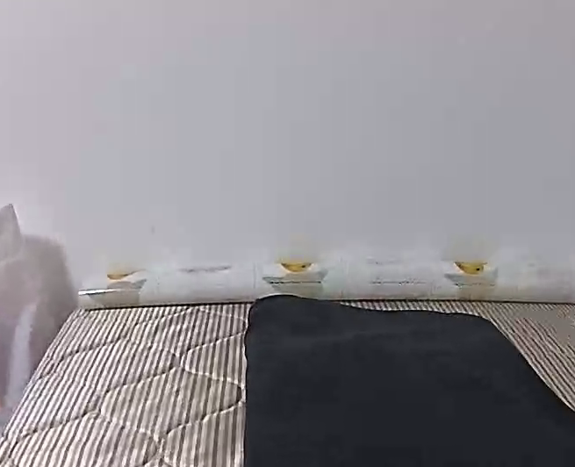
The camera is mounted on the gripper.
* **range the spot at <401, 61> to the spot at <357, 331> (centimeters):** 32.0
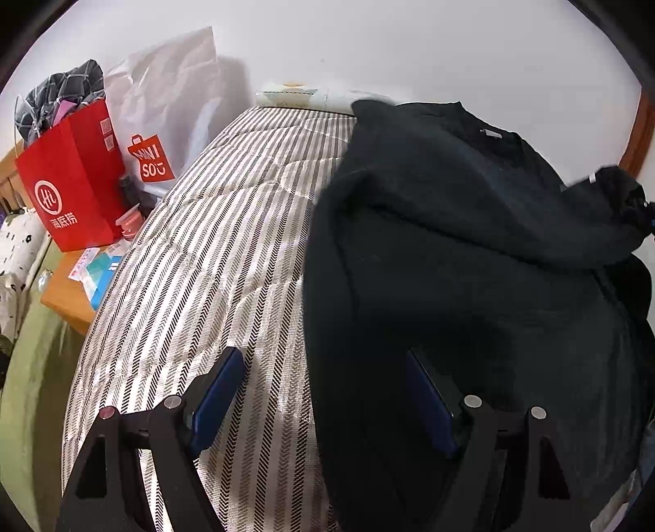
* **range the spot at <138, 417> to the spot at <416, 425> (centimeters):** 11.5
